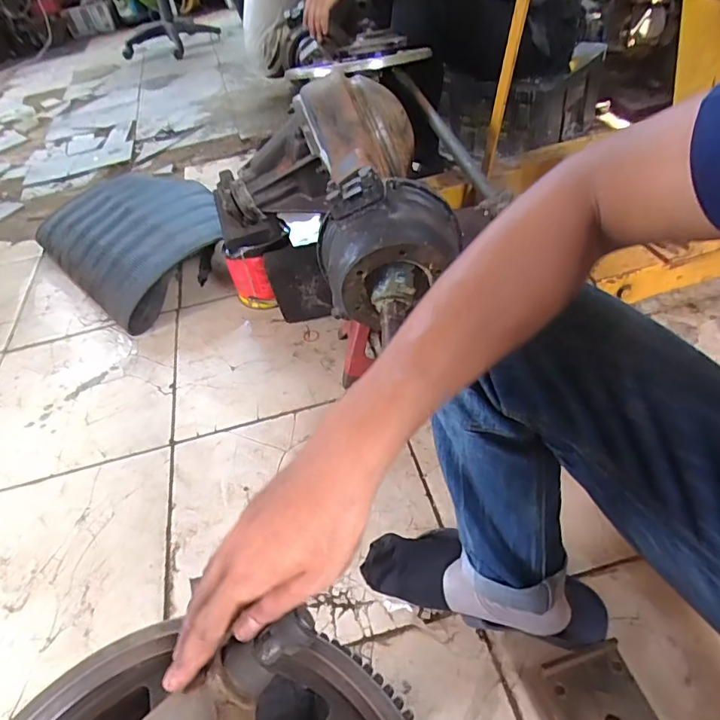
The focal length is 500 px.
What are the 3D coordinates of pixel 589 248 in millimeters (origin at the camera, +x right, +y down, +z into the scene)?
(144, -70, 312)

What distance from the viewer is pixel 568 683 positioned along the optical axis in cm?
55.4

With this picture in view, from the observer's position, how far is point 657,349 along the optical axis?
0.368 metres

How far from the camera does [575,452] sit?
1.255ft

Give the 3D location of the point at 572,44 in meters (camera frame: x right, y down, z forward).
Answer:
(0.496, -0.737, 1.159)

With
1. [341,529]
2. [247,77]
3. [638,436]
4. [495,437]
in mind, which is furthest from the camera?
[247,77]

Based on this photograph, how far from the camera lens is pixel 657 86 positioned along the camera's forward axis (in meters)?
1.403

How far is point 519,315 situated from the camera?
0.983 feet

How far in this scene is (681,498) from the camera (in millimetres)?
358

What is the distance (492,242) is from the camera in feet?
1.027

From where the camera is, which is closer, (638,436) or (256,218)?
(638,436)

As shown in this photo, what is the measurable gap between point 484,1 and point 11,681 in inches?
55.33

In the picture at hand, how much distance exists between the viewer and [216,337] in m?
1.083

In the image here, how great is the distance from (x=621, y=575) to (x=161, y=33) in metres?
2.679

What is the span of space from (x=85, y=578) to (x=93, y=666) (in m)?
0.476

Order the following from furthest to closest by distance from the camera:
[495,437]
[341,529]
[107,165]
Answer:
[107,165] > [495,437] > [341,529]

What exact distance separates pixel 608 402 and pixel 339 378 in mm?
622

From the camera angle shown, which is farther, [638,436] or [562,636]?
[562,636]

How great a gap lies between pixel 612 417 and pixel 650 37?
1388 millimetres

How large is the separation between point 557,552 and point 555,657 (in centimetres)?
18.1

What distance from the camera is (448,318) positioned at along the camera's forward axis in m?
0.299

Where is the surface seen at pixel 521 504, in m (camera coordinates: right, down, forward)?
(0.153, 0.137, 0.469)

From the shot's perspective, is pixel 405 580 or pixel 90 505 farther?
pixel 90 505
